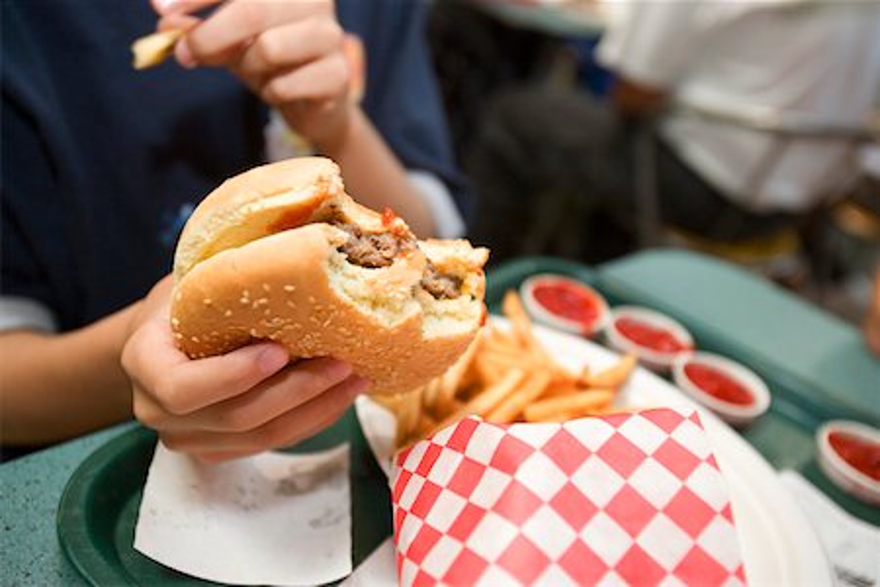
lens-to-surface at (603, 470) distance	45.5 cm
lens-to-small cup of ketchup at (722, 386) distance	62.7 cm
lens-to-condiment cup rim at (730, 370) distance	64.4 cm
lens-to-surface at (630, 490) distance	45.3 cm
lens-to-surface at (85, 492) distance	48.9 cm
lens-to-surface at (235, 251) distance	42.7 cm
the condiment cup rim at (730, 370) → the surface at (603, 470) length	21.5 cm
